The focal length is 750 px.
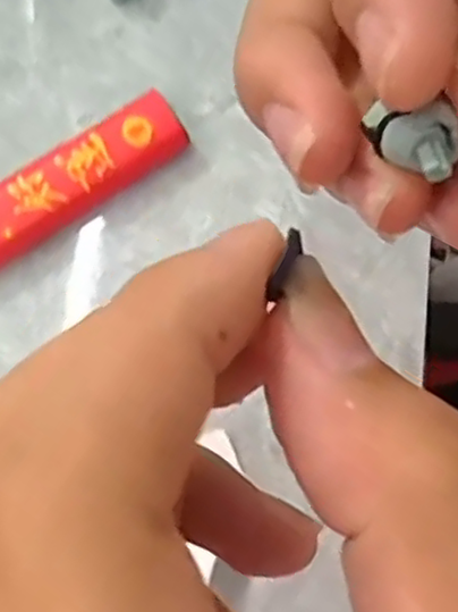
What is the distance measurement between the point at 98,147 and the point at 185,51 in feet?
0.136

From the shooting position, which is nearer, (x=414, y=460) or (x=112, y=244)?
(x=414, y=460)

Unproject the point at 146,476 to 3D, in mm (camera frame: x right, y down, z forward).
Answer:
(-7, 14, 63)

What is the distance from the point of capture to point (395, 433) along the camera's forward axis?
7.7 centimetres

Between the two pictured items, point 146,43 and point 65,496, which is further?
point 146,43

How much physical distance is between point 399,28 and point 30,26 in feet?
0.506

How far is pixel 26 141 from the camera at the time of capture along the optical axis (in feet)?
0.668

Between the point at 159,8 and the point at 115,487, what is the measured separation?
0.182 metres

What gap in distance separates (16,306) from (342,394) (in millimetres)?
136

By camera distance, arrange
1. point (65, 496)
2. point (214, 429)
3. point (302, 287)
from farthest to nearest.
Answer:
point (214, 429) → point (302, 287) → point (65, 496)

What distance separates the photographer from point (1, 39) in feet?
0.681

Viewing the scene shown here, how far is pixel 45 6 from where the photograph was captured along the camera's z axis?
8.25 inches

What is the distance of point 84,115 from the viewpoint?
0.205 m

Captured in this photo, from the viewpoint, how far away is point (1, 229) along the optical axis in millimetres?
188

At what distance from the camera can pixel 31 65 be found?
0.207 metres

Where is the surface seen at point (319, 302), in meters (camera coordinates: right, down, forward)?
(0.010, 0.000, 0.085)

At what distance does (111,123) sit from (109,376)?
5.60 inches

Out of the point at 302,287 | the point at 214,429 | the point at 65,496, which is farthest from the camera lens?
the point at 214,429

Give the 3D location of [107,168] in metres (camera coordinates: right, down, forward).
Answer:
(-0.032, -0.036, 0.192)

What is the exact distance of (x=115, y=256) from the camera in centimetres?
19.8

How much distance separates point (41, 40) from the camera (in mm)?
208
